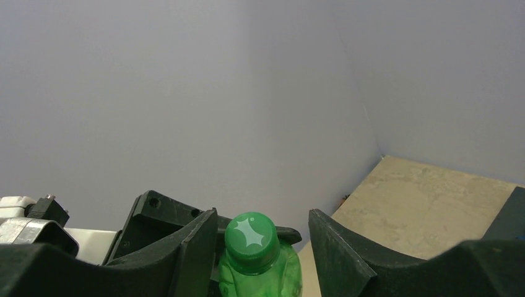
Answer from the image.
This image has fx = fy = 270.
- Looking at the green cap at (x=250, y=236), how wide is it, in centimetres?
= 2.9
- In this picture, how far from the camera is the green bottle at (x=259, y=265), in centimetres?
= 14.7
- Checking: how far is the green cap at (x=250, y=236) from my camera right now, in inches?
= 5.8
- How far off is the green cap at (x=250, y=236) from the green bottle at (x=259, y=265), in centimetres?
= 1.6
